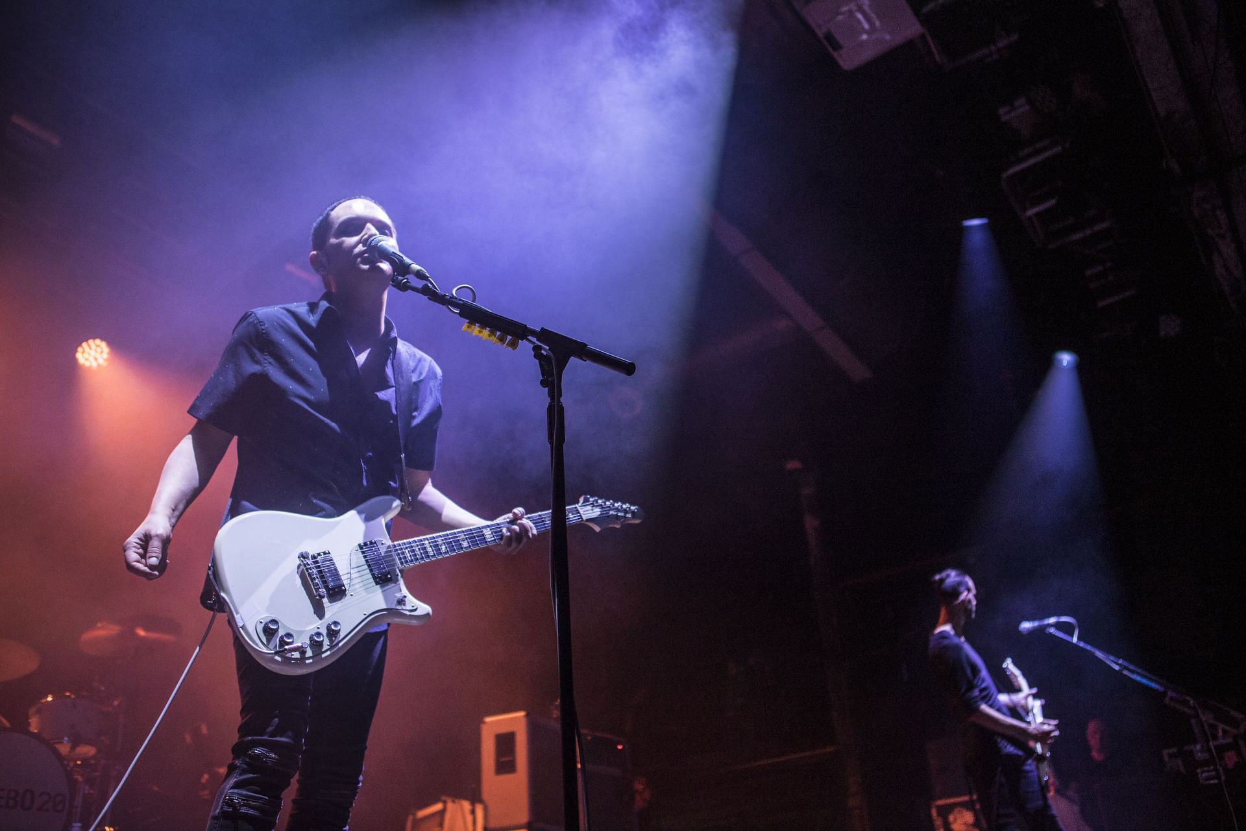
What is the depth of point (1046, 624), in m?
4.902
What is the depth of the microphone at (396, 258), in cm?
219.7
